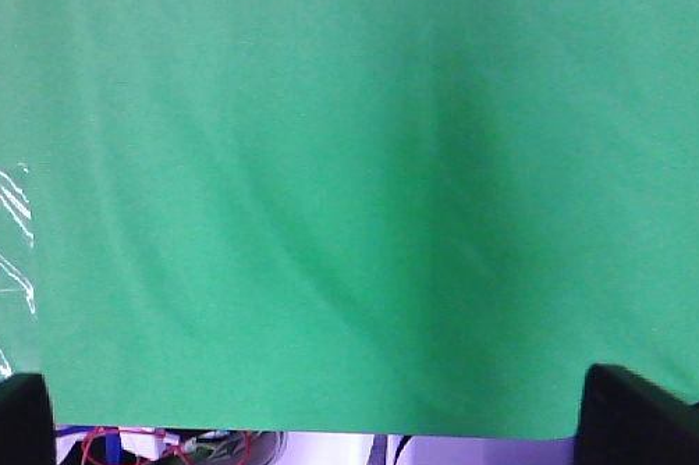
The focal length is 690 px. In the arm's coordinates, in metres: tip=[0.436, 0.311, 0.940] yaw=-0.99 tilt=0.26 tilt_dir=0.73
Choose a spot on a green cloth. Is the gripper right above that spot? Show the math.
Green cloth: pixel (362, 183)
Where the gripper would land: (323, 259)
Gap right in the image ≈ 0.018 m
Gap up in the image ≈ 0.037 m
Image right, in the arm's axes = (cos(yaw), sin(yaw)) = (cos(-0.99), sin(-0.99)) = (0.549, -0.836)
Image up, in the arm's axes = (-sin(yaw), cos(yaw)) = (0.836, 0.549)
Move = gap right × image right + gap up × image up = 0.018 × (0.549, -0.836) + 0.037 × (0.836, 0.549) = (0.041, 0.005) m
Target = tip + move = (0.436, 0.311) + (0.041, 0.005) = (0.477, 0.316) m
Distance to move = √(0.041² + 0.005²) = 0.041 m
Lined up (within 0.02 m)? 0.041 ≥ 0.02, so no
